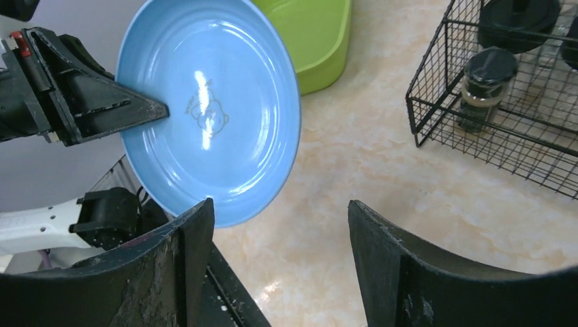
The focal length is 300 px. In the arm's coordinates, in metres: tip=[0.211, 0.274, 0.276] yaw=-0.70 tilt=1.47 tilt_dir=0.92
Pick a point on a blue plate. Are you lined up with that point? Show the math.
Blue plate: pixel (205, 60)
Spot straight below the gripper: (378, 295)
Offset right in the picture ~ -0.072 m
Offset up in the picture ~ 0.150 m
Picture right, in the arm's axes = (cos(yaw), sin(yaw)) = (cos(-0.70), sin(-0.70)) = (0.765, -0.644)
Picture up, in the arm's axes = (-sin(yaw), cos(yaw)) = (0.644, 0.765)
Move = offset right * picture right + offset up * picture up = -0.072 * (0.765, -0.644) + 0.150 * (0.644, 0.765) = (0.042, 0.161) m
Goal = tip + move = (0.211, 0.274) + (0.042, 0.161) = (0.253, 0.435) m
Distance to move = sqrt(0.042**2 + 0.161**2) = 0.166 m
Lined up (within 0.02 m)? 0.166 >= 0.02, so no
